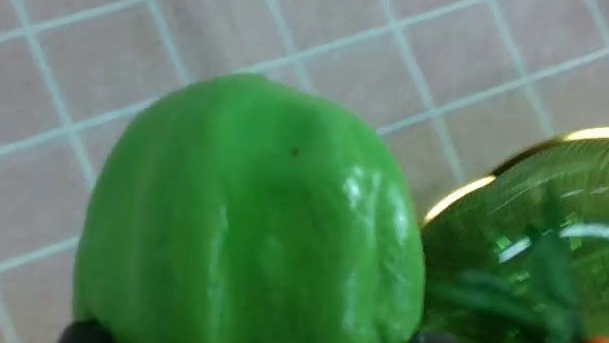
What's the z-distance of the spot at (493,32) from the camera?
405mm.
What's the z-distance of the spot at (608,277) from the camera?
365mm.
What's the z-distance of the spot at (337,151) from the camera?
105mm.
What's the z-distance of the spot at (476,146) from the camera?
388mm.
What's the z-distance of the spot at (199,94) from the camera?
109mm.
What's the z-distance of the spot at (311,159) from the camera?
103mm.
